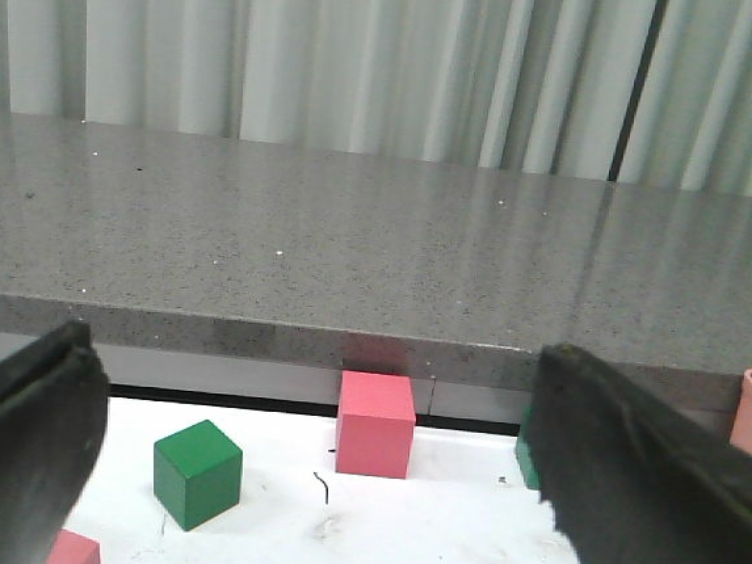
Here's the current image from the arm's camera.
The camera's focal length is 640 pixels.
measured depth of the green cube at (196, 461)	463 millimeters
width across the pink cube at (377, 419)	60 millimeters
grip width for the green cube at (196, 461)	74 millimeters
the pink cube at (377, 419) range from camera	514 millimeters
